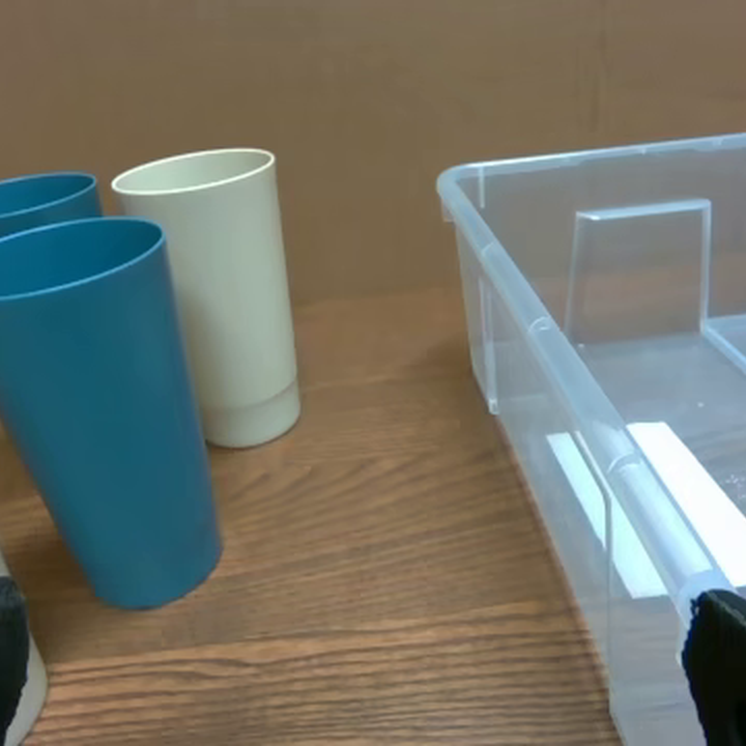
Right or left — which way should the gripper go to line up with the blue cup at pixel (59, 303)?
left
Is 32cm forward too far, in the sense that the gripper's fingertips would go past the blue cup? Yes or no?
yes
